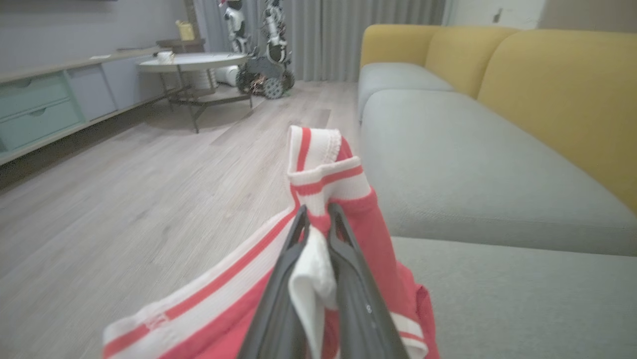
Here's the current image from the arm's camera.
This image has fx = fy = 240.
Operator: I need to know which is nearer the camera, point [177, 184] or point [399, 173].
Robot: point [399, 173]
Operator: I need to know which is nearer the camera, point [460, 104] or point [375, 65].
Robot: point [460, 104]
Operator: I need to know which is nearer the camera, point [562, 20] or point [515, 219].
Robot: point [515, 219]
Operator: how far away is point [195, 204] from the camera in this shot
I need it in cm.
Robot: 105.6
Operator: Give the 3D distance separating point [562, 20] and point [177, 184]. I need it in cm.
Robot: 208.5
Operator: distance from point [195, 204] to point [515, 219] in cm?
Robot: 109.5
